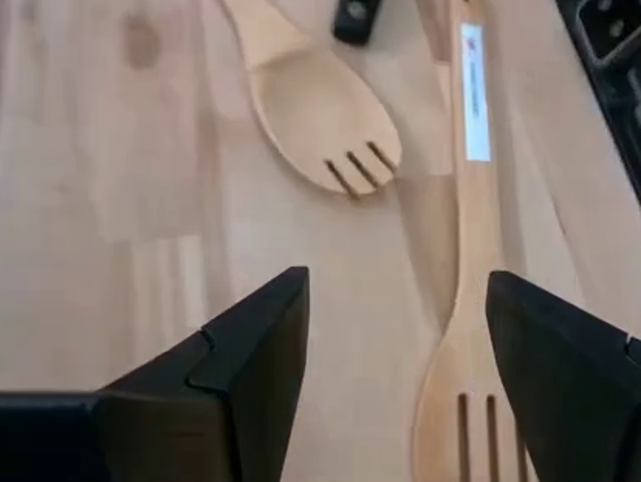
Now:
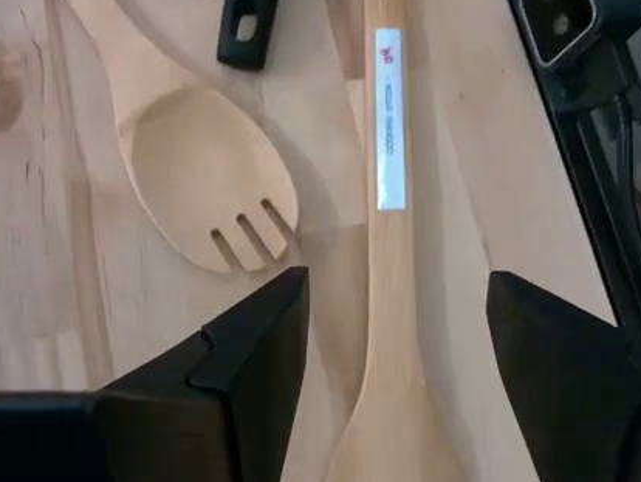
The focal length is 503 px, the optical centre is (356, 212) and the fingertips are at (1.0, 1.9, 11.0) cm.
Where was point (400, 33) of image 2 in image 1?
[481, 29]
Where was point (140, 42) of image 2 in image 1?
[268, 10]
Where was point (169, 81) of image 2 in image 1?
[292, 41]
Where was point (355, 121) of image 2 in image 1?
[442, 93]
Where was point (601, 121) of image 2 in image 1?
out of view
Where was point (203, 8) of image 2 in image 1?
out of view
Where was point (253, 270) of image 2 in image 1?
[363, 193]
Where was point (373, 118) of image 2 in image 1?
[461, 90]
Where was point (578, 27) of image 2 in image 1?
[632, 28]
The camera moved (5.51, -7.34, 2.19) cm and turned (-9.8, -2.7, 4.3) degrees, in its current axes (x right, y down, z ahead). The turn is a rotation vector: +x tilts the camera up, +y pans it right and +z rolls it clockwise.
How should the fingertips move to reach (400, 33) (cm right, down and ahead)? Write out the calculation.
Match in image 1: (481, 29)
Lens distortion: small
Corrected for the turn = (481, 29) rotated by (9.8, 2.7, -4.3) degrees = (499, -90)
Parallax in y = -90 − 33 = -123 px
Pixels from centre = -90 − 212 = -302 px
Depth = (focal length × move down − pixels from centre × move ahead) / parallax = (503 × (-7.34) − (-302) × 2.19) / (-123) = (-3692.02 − (-661.38)) / (-123) = -3030.64 / (-123) = 24.6 cm
Right of the camera = (x − centre x) × depth / focal length = (400 − 356) × 24.6 / 503 = 2.2 cm
Down from the camera = (y − centre y) × depth / focal length = (33 − 212) × 24.6 / 503 = -8.8 cm
Offset = (right, down, depth) − fingertips = (2.2, -8.8, 24.6) − (1.0, 1.9, 11.0) = (1.2, -10.7, 13.6) cm
Between the fingers? no
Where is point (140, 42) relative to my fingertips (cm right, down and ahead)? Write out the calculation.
Match in image 1: (268, 10)
Lens distortion: small
Corrected for the turn = (268, 10) rotated by (9.8, 2.7, -4.3) degrees = (266, -89)
Parallax in y = -89 − 42 = -131 px
Pixels from centre = -89 − 212 = -301 px
Depth = (focal length × move down − pixels from centre × move ahead) / parallax = (503 × (-7.34) − (-301) × 2.19) / (-131) = (-3692.02 − (-659.19)) / (-131) = -3032.83 / (-131) = 23.2 cm
Right of the camera = (x − centre x) × depth / focal length = (140 − 356) × 23.2 / 503 = -10.0 cm
Down from the camera = (y − centre y) × depth / focal length = (42 − 212) × 23.2 / 503 = -7.8 cm
Offset = (right, down, depth) − fingertips = (-10.0, -7.8, 23.2) − (1.0, 1.9, 11.0) = (-11.0, -9.7, 12.2) cm
Between the fingers? no
